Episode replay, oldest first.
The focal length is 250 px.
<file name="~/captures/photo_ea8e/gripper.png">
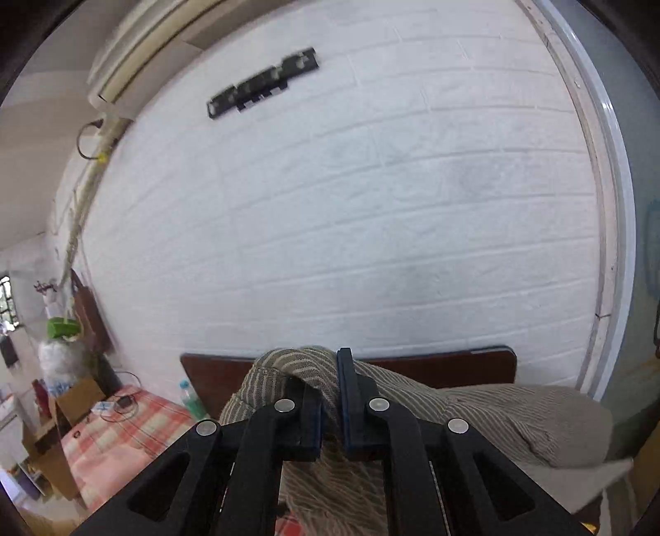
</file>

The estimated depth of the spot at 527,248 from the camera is 11.7 inches.
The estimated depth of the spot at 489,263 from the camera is 13.0 inches.
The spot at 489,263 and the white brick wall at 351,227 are 8.9 inches apart.
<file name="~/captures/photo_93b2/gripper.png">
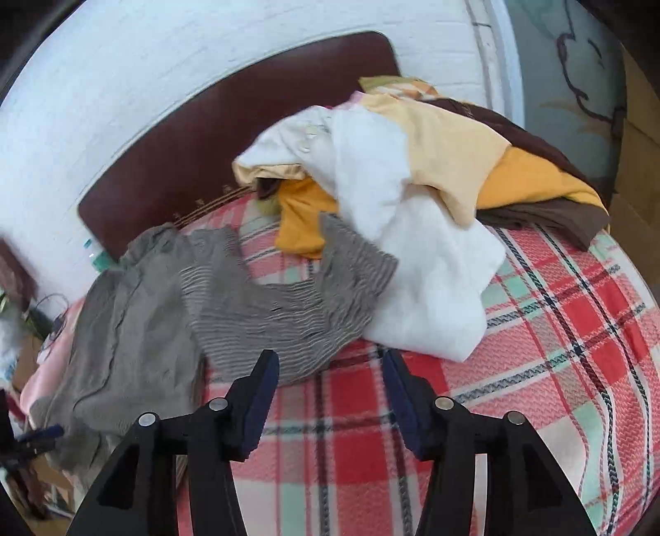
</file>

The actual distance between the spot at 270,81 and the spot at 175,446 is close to 18.4 inches.
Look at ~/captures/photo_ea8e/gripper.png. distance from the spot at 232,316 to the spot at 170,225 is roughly 11.5 inches
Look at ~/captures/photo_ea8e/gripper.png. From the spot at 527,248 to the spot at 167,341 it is 37.6 inches.
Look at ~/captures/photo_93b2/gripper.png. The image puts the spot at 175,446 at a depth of 2.4 inches.
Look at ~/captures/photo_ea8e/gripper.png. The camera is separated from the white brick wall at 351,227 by 15.8 inches.
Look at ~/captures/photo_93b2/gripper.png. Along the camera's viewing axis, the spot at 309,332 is 8.0 inches out.
